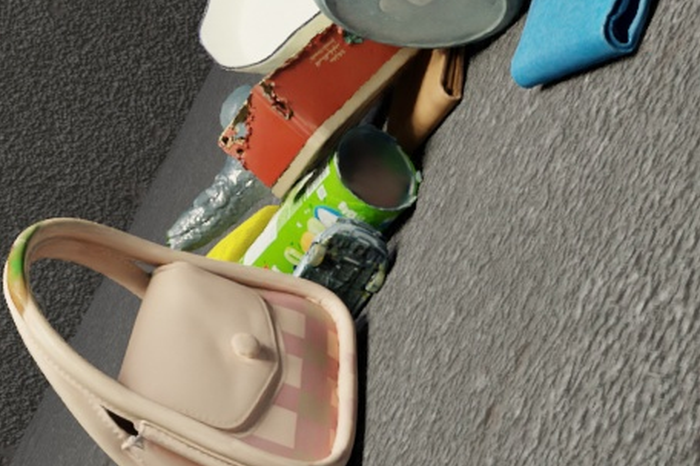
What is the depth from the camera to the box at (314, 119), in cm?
105.2
